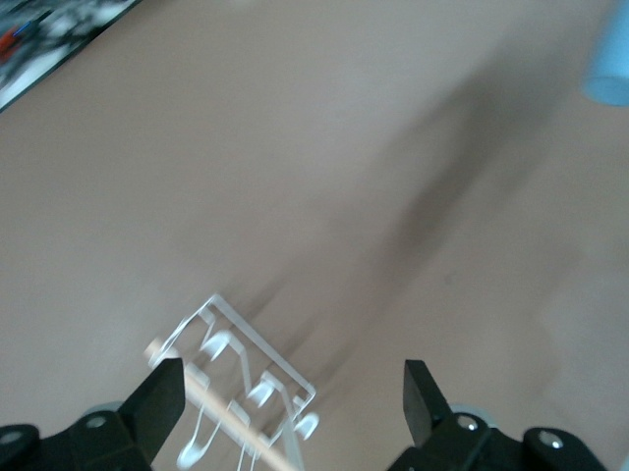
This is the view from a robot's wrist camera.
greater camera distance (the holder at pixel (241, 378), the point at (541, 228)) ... point at (541, 228)
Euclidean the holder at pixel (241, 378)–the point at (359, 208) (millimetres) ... 335
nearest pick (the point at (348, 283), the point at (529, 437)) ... point at (529, 437)
